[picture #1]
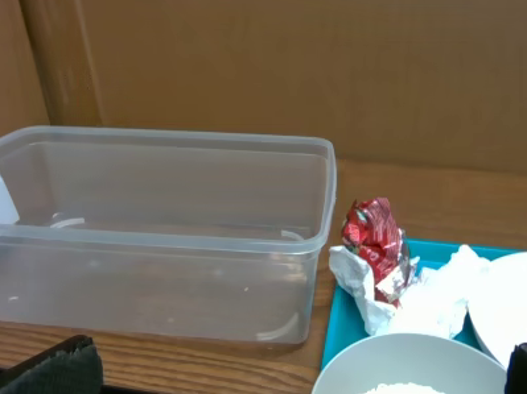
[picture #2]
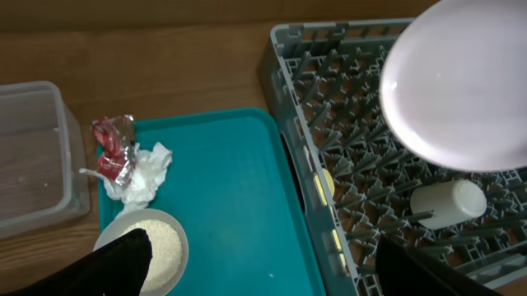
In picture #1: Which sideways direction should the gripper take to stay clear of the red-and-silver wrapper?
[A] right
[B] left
B
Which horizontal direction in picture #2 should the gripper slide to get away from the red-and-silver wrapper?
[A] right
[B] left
A
